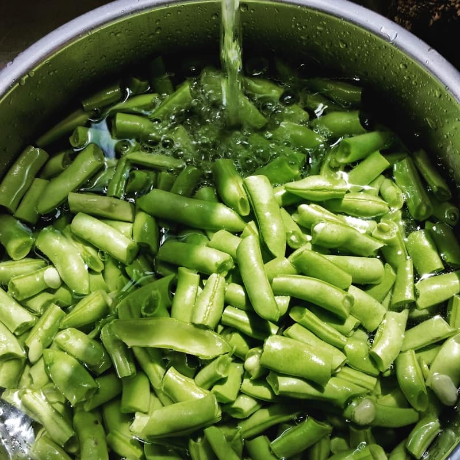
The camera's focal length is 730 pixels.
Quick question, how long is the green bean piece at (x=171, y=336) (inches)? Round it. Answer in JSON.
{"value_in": 2}
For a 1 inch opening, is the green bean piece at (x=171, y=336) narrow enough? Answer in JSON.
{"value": true}
